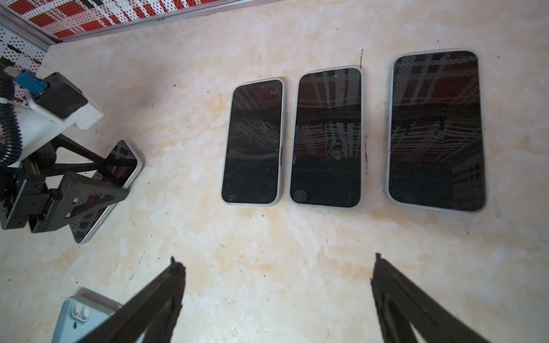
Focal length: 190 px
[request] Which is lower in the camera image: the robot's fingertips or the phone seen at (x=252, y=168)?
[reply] The robot's fingertips.
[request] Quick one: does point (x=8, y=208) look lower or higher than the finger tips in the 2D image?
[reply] Higher.
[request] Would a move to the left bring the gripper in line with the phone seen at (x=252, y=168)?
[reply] Yep.
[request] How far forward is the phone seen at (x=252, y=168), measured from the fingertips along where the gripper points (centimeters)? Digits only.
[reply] 13.7
